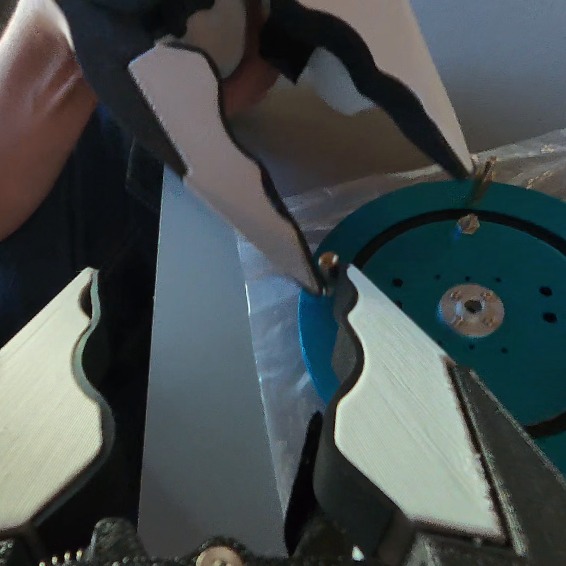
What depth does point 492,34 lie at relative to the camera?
0.266 meters

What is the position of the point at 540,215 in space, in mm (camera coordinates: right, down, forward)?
(95, -24, 175)

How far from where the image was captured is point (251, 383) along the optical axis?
0.176 meters

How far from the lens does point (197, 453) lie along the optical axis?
16.4 cm

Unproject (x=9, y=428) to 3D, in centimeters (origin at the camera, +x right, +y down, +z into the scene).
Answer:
(-5.0, 2.7, 6.7)

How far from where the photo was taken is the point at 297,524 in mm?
149

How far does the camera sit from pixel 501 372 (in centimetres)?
14.7

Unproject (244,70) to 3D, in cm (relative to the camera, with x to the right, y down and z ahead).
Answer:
(-1.9, -9.4, 18.9)

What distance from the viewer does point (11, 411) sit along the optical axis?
70mm

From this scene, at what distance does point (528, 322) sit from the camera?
155 mm

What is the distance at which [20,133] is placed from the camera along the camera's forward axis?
27.3 centimetres

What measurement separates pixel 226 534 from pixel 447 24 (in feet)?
0.992

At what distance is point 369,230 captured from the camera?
7.04 inches
